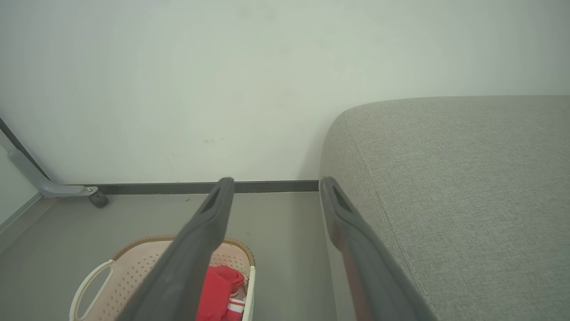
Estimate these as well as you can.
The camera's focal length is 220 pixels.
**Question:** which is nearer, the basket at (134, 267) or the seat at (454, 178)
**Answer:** the seat

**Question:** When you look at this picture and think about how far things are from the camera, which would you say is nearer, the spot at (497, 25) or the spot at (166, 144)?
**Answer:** the spot at (497, 25)

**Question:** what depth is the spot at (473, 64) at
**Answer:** 0.44 m

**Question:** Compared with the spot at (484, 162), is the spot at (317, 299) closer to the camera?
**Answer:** no

